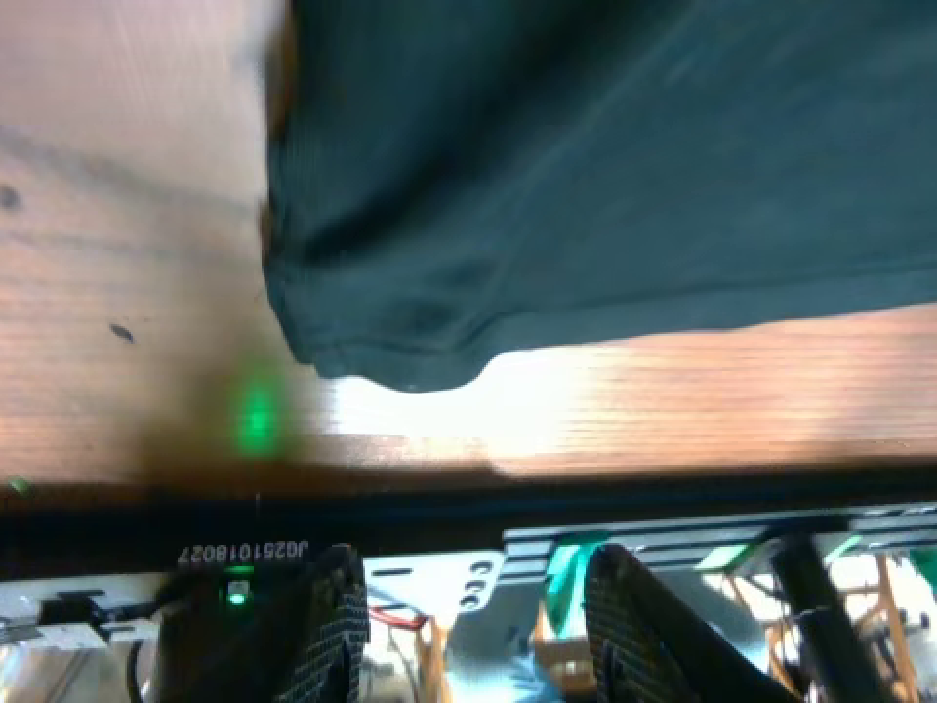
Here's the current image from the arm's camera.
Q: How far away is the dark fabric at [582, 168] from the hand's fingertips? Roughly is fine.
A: 10 centimeters
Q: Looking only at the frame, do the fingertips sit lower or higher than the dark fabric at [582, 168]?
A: lower
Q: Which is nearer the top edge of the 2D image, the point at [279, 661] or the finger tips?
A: the finger tips
